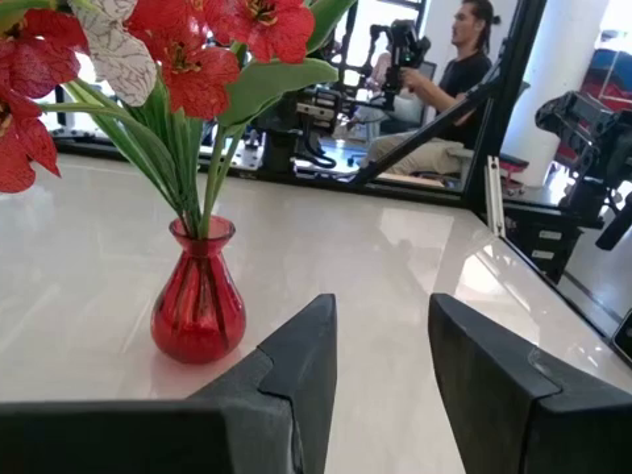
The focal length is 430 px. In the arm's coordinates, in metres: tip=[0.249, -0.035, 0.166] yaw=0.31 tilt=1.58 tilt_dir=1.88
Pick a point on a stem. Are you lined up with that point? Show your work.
Stem: pixel (221, 131)
Going straight down, the gripper lands: below the image
Gap right in the image ≈ -0.076 m
Gap up in the image ≈ 0.118 m
Image right, in the arm's axes = (cos(yaw), sin(yaw)) = (cos(0.31), sin(0.31)) = (0.952, 0.305)
Image up, in the arm's axes = (-sin(yaw), cos(yaw)) = (-0.305, 0.952)
Move = gap right × image right + gap up × image up = -0.076 × (0.952, 0.305) + 0.118 × (-0.305, 0.952) = (-0.108, 0.089) m
Target = tip + move = (0.249, -0.035) + (-0.108, 0.089) = (0.141, 0.054) m
Length of the move = √((-0.108)² + 0.089²) = 0.140 m
Lined up (within 0.02 m)? 0.140 ≥ 0.02, so no
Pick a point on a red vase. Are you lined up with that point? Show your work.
Red vase: pixel (198, 311)
Going straight down, the gripper lands: below the image
Gap right in the image ≈ -0.096 m
Gap up in the image ≈ 0.173 m
Image right, in the arm's axes = (cos(yaw), sin(yaw)) = (cos(0.31), sin(0.31)) = (0.952, 0.305)
Image up, in the arm's axes = (-sin(yaw), cos(yaw)) = (-0.305, 0.952)
Move = gap right × image right + gap up × image up = -0.096 × (0.952, 0.305) + 0.173 × (-0.305, 0.952) = (-0.144, 0.135) m
Target = tip + move = (0.249, -0.035) + (-0.144, 0.135) = (0.105, 0.100) m
Length of the move = √((-0.144)² + 0.135²) = 0.197 m
Lined up (within 0.02 m)? 0.197 ≥ 0.02, so no
